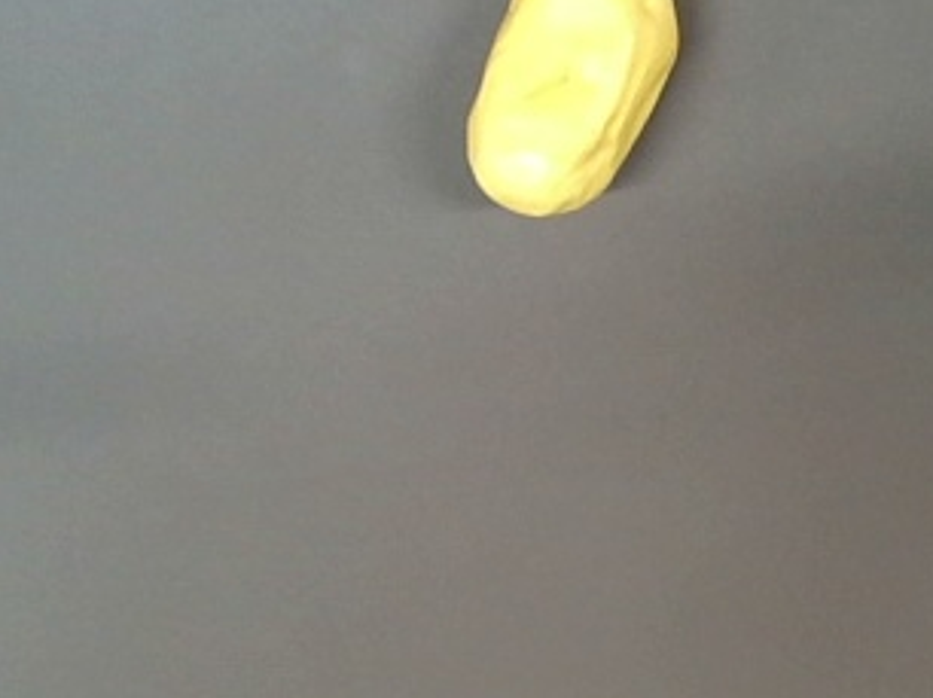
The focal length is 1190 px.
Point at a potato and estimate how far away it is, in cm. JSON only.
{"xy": [568, 65], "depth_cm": 37.1}
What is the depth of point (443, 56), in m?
0.41
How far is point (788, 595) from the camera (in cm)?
51.5
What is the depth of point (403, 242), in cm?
44.3
